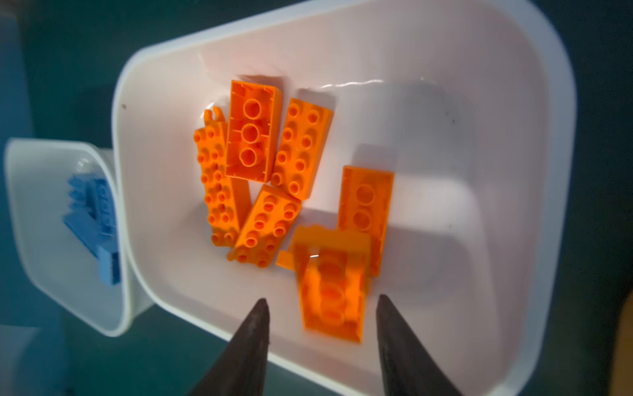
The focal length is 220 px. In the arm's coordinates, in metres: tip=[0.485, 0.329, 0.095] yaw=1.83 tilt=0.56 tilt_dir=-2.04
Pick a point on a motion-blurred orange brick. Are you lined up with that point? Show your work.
Motion-blurred orange brick: at (330, 291)
Where the gripper would land: (338, 285)
Offset right in the image ~ -0.004 m
Offset up in the image ~ -0.004 m
Image right, in the arm's axes = (cos(yaw), sin(yaw)) = (cos(1.83), sin(1.83)) = (-0.256, 0.967)
Image up, in the arm's axes = (-sin(yaw), cos(yaw)) = (-0.967, -0.256)
Move = offset right * image right + offset up * image up = -0.004 * (-0.256, 0.967) + (-0.004) * (-0.967, -0.256) = (0.005, -0.003) m
Goal = tip + move = (0.485, 0.329) + (0.005, -0.003) = (0.490, 0.326) m
Distance to move = sqrt(0.005**2 + (-0.003)**2) = 0.006 m
Lined up (within 0.02 m)? 0.006 < 0.02, so yes
